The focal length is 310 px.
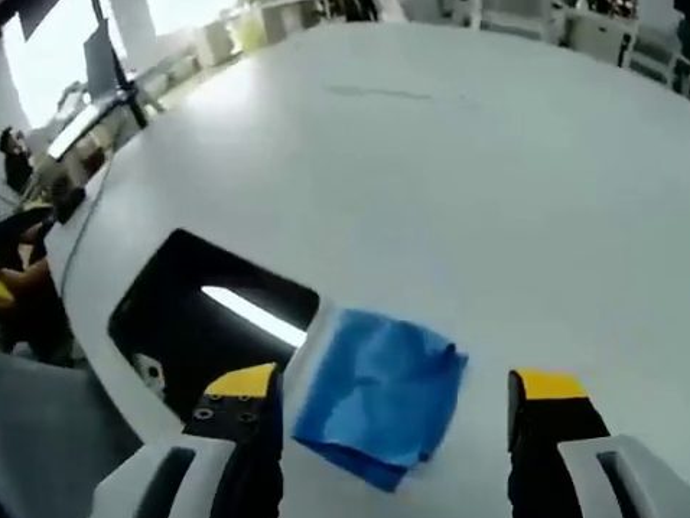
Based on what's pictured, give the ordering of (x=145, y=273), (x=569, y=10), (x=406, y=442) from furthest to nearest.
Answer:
1. (x=569, y=10)
2. (x=145, y=273)
3. (x=406, y=442)

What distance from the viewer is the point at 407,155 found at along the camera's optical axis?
13.59 inches

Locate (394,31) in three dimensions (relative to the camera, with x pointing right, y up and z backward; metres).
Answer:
(0.135, 0.710, -0.749)

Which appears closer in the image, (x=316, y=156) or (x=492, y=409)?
(x=492, y=409)

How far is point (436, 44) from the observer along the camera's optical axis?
24.45 inches

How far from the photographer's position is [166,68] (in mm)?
3066

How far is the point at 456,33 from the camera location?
68.1 cm

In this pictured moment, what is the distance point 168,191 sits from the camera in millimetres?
400

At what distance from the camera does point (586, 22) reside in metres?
1.29

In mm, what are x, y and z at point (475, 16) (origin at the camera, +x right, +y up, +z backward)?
(751, 1471, -1287)

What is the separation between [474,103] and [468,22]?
6.792 ft

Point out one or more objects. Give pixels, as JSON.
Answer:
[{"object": "mirror", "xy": [192, 300]}]

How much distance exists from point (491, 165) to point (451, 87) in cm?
23.5

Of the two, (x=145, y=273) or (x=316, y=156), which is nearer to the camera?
(x=145, y=273)

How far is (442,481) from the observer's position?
15.4 centimetres

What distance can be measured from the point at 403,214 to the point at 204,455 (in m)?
0.27

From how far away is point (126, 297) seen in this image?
0.29 meters

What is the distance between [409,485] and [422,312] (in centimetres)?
13.2
